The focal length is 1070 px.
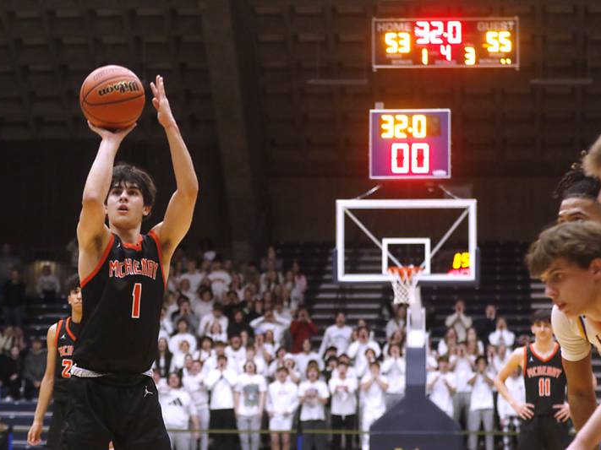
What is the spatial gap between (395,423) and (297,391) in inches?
94.1

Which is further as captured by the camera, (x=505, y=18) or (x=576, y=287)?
(x=505, y=18)

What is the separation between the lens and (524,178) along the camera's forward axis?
81.0 feet

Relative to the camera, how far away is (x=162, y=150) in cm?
2443

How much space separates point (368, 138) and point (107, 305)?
61.3 ft

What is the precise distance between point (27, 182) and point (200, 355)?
1078 centimetres

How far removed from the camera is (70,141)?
2456 cm

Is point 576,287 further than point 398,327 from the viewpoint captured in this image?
No

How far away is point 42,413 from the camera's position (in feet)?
24.4

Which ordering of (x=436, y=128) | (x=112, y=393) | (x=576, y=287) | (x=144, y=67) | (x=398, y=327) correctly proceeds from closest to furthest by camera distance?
1. (x=576, y=287)
2. (x=112, y=393)
3. (x=436, y=128)
4. (x=398, y=327)
5. (x=144, y=67)

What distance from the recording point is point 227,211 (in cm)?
2475

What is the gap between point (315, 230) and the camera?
25.2m

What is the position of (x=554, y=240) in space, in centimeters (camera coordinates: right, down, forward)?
(80, 5, 337)

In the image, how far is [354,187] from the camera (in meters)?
24.9

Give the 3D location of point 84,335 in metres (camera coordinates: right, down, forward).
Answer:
(-1.03, 0.53, 5.08)

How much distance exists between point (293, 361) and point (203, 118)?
8.83 meters

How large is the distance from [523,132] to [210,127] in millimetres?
6791

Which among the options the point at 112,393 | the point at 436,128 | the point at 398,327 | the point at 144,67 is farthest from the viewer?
the point at 144,67

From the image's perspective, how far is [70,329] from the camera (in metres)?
7.79

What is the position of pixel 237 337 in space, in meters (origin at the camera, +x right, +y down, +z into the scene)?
(-0.94, 1.68, 16.05)

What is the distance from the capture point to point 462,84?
858 inches

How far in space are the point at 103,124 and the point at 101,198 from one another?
17.8 inches
